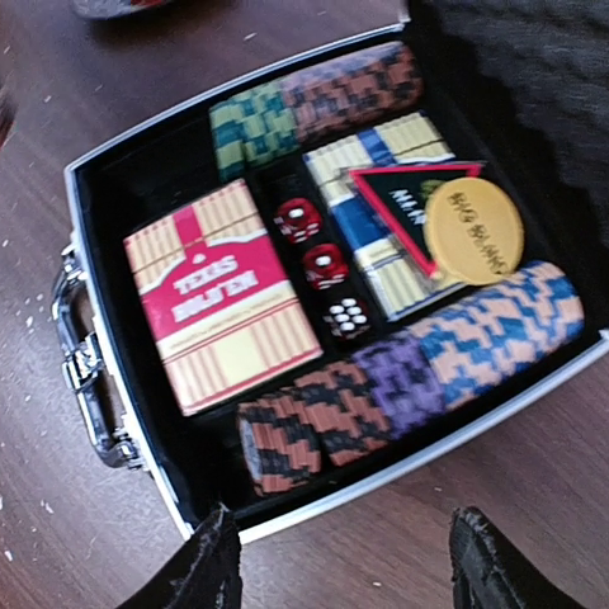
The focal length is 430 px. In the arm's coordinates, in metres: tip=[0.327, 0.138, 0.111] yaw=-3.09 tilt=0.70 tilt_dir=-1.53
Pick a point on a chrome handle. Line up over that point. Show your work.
Chrome handle: at (84, 364)
Going straight down, the gripper lands at: (346, 491)
Gap right in the picture ≈ -0.121 m
Gap up in the picture ≈ 0.050 m
Picture right, in the arm's axes = (cos(yaw), sin(yaw)) = (cos(-3.09), sin(-3.09)) = (-0.999, -0.052)
Picture up, in the arm's axes = (-sin(yaw), cos(yaw)) = (0.052, -0.999)
Move = gap right × picture right + gap up × picture up = -0.121 × (-0.999, -0.052) + 0.050 × (0.052, -0.999) = (0.123, -0.044) m
Goal = tip + move = (0.327, 0.138) + (0.123, -0.044) = (0.450, 0.094) m
Distance to move = √(0.123² + (-0.044)²) = 0.131 m
Lined up to begin with (within 0.02 m)? 0.131 ≥ 0.02, so no
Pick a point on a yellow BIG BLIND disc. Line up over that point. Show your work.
Yellow BIG BLIND disc: at (473, 229)
Going straight down, the gripper lands at: (346, 491)
Gap right in the picture ≈ 0.056 m
Gap up in the picture ≈ 0.104 m
Picture right, in the arm's axes = (cos(yaw), sin(yaw)) = (cos(-3.09), sin(-3.09)) = (-0.999, -0.052)
Picture up, in the arm's axes = (-sin(yaw), cos(yaw)) = (0.052, -0.999)
Move = gap right × picture right + gap up × picture up = 0.056 × (-0.999, -0.052) + 0.104 × (0.052, -0.999) = (-0.051, -0.107) m
Goal = tip + move = (0.327, 0.138) + (-0.051, -0.107) = (0.276, 0.031) m
Distance to move = √((-0.051)² + (-0.107)²) = 0.119 m
Lined up to begin with (within 0.02 m)? 0.119 ≥ 0.02, so no
